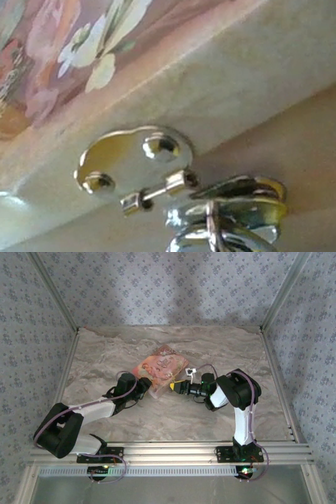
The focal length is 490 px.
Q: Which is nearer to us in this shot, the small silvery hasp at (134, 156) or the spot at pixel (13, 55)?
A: small silvery hasp at (134, 156)
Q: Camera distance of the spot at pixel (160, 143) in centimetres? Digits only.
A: 7.1
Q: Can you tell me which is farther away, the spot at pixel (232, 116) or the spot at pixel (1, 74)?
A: spot at pixel (1, 74)
